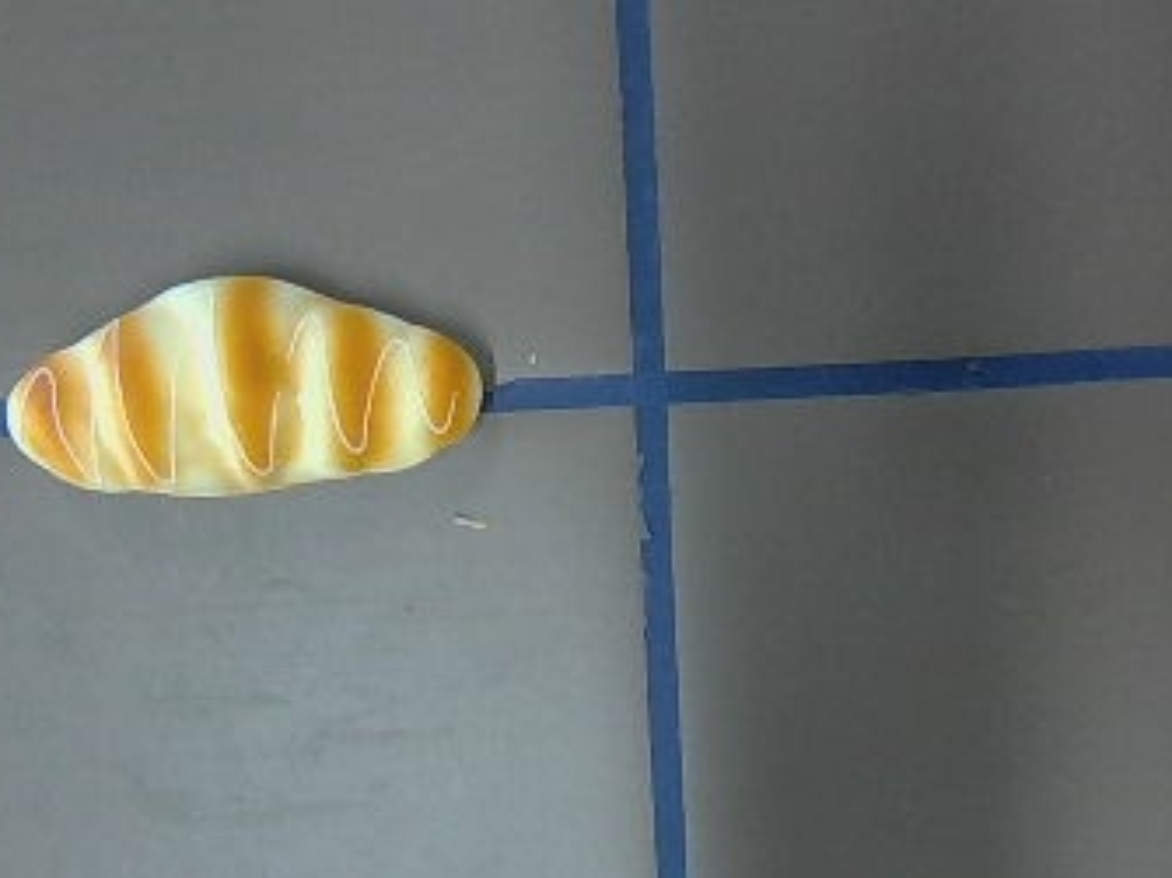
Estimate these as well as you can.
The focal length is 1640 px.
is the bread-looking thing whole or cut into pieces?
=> whole, in one piece
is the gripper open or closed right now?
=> Can't tell, the gripper's fingers aren't visible in this photo.
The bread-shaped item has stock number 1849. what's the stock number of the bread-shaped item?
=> stock number 1849
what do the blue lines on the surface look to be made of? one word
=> tape
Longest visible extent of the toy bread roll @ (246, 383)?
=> It's 5.2 inches long.
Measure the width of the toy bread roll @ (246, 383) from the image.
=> The toy bread roll @ (246, 383): about 2.4 inches.
